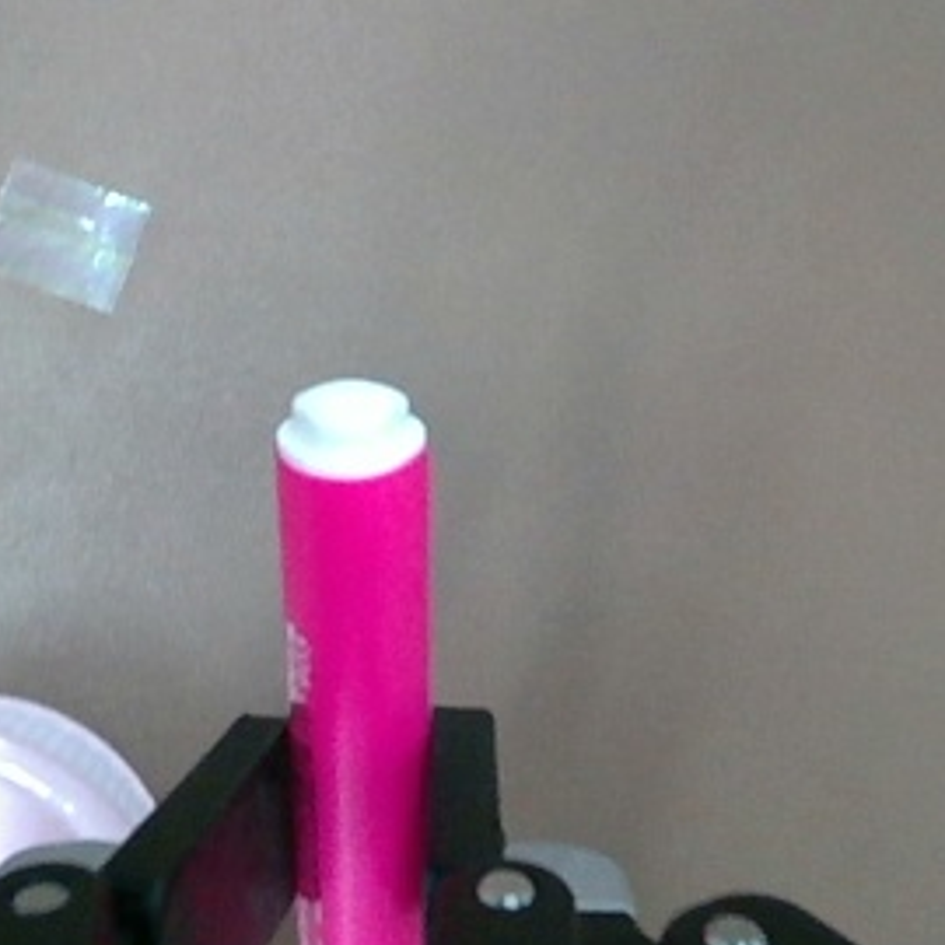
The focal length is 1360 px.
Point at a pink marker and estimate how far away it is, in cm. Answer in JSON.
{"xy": [355, 446], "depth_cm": 12.9}
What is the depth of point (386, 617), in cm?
13.4
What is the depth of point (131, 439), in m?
0.268
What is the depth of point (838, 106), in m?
0.315
